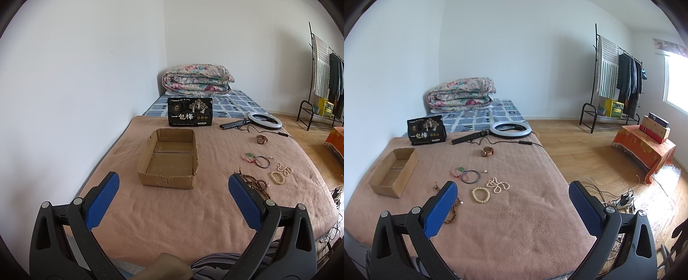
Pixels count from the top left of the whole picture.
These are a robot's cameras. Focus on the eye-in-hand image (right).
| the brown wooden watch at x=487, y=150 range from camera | 2.0 feet |
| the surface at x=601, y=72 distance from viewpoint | 4.4 feet |
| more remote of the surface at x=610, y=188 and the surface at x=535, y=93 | the surface at x=535, y=93 |
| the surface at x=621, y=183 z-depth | 2.6 feet |
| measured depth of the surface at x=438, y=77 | 4.7 feet |
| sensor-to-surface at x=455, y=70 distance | 4.8 feet |
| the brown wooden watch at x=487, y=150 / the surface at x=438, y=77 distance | 5.0 feet |
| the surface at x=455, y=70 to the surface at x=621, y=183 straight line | 7.2 feet |
